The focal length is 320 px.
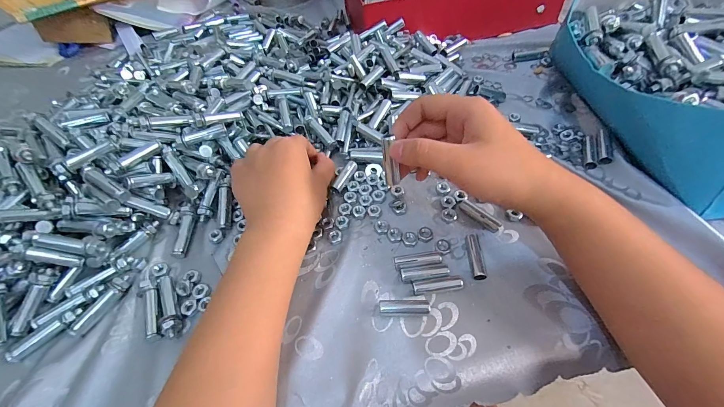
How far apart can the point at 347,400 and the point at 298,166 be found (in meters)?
0.18

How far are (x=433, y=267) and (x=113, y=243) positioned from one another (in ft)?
0.96

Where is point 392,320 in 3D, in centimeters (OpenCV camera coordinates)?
(2.4, 9.1, 24.5)

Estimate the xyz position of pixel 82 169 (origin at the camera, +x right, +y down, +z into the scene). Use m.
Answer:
(-0.262, -0.032, 0.295)

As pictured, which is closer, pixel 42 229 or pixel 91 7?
pixel 42 229

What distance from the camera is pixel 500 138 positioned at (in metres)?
0.20

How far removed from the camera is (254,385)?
0.20m

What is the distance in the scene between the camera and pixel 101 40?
22.41 inches

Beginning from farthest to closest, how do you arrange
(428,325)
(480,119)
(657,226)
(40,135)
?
(40,135), (657,226), (428,325), (480,119)

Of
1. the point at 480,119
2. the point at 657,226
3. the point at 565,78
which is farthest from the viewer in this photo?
the point at 565,78

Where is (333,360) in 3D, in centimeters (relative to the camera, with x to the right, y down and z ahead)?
(-2.1, 11.5, 23.0)

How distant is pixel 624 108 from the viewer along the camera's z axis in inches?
11.07

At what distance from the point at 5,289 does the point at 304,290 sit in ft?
0.81

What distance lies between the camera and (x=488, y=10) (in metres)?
0.46

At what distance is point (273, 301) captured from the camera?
22.1cm

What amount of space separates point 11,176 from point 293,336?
0.928 feet

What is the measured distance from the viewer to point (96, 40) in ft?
1.86

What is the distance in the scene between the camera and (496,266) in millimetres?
264

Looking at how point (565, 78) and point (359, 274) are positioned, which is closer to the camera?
point (359, 274)

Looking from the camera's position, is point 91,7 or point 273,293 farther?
point 91,7

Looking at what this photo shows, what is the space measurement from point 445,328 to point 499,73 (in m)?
0.34

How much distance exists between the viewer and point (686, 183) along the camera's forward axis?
261mm

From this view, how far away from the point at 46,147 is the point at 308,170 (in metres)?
0.26
